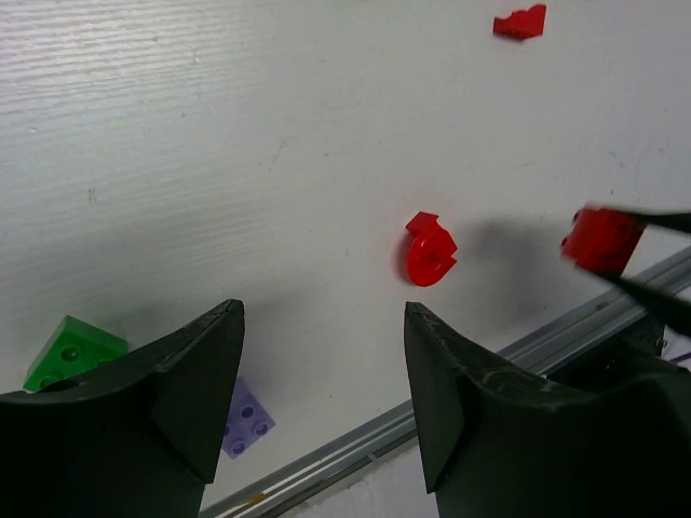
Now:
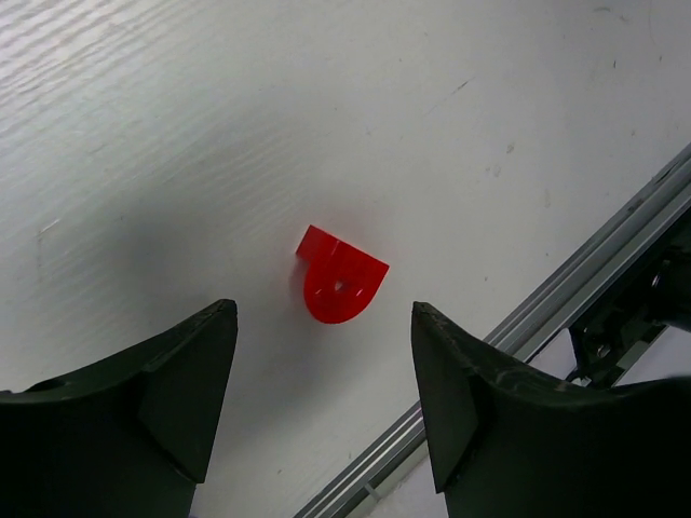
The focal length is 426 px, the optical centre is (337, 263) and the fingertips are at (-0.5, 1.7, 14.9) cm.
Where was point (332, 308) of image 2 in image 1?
[422, 273]
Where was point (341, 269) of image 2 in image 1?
[434, 245]
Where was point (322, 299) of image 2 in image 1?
[418, 264]
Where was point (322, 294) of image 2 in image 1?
[418, 260]
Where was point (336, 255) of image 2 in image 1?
[434, 234]
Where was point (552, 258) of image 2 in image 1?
[546, 313]
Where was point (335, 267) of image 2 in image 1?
[431, 242]
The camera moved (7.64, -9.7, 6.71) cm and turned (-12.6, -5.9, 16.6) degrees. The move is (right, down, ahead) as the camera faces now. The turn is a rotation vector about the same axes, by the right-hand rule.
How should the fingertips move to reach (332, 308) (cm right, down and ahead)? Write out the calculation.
Same point in image 1: (422, 273)
Lens distortion: small
Without the rotation = (422, 273) rotated by (12.6, 5.9, -16.6) degrees = (456, 146)
Shift in y = 146 - 308 = -162 px
Pixels from centre = 146 - 263 = -117 px
Depth = (focal length * move down - pixels from centre * move ahead) / shift = (426 * (-9.7) - (-117) * 6.71) / (-162) = (-4132.2 - (-785.07)) / (-162) = -3347.13 / (-162) = 20.7 cm
Right of the camera = (x - centre x) * depth / focal length = (332 - 337) * 20.7 / 426 = -0.2 cm
Down from the camera = (y - centre y) * depth / focal length = (308 - 263) * 20.7 / 426 = 2.2 cm
Offset = (right, down, depth) - fingertips = (-0.2, 2.2, 20.7) - (-0.5, 1.7, 14.9) = (0.3, 0.5, 5.8) cm
Would closing now pinch that exact spot? no
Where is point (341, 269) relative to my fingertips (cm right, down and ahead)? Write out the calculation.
Same point in image 1: (434, 245)
Lens distortion: small
Without the rotation = (434, 245) rotated by (12.6, 5.9, -16.6) degrees = (462, 112)
Shift in y = 112 - 269 = -157 px
Pixels from centre = 112 - 263 = -151 px
Depth = (focal length * move down - pixels from centre * move ahead) / shift = (426 * (-9.7) - (-151) * 6.71) / (-157) = (-4132.2 - (-1013.21)) / (-157) = -3118.99 / (-157) = 19.9 cm
Right of the camera = (x - centre x) * depth / focal length = (341 - 337) * 19.9 / 426 = 0.2 cm
Down from the camera = (y - centre y) * depth / focal length = (269 - 263) * 19.9 / 426 = 0.3 cm
Offset = (right, down, depth) - fingertips = (0.2, 0.3, 19.9) - (-0.5, 1.7, 14.9) = (0.7, -1.4, 5.0) cm
Would closing now pinch that exact spot? no
